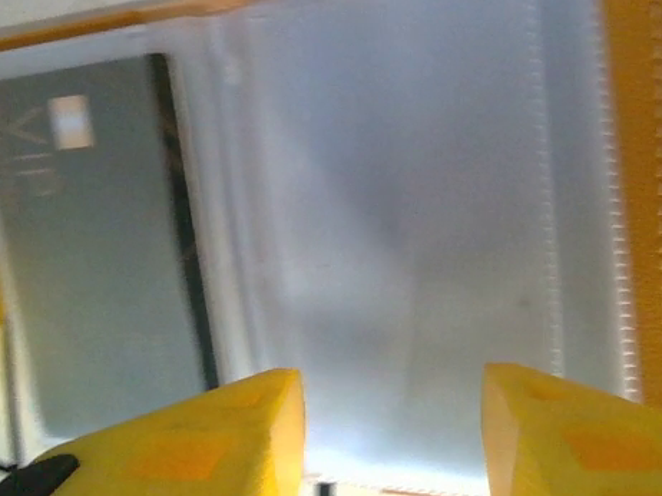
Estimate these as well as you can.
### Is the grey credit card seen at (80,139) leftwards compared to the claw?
yes

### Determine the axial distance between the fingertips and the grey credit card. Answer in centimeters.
5

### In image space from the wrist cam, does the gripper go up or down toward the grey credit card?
up

